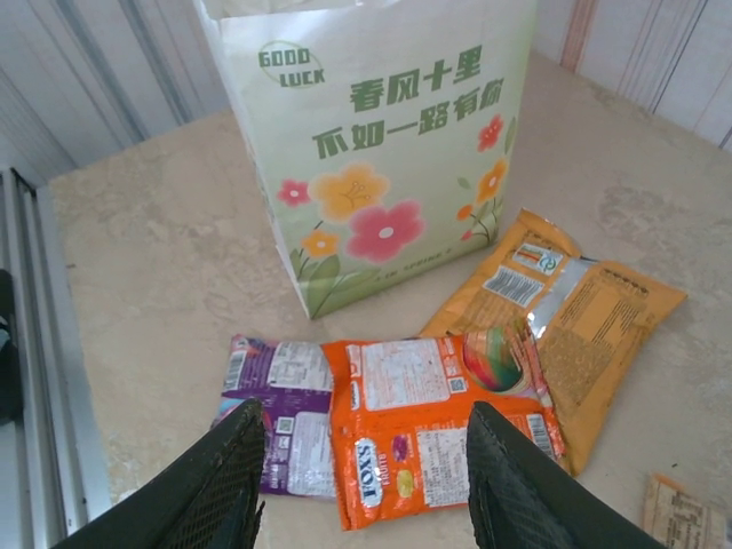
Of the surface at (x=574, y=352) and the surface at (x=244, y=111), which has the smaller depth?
The surface at (x=244, y=111).
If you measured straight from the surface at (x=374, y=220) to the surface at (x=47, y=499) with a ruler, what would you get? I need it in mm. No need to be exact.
342 millimetres.
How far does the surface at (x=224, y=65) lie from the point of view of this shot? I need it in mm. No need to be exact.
238 millimetres.
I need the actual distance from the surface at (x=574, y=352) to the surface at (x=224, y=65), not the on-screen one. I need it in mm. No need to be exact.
309 millimetres.
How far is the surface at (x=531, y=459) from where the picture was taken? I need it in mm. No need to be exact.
71 millimetres.
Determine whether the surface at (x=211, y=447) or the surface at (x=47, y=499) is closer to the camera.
The surface at (x=211, y=447).
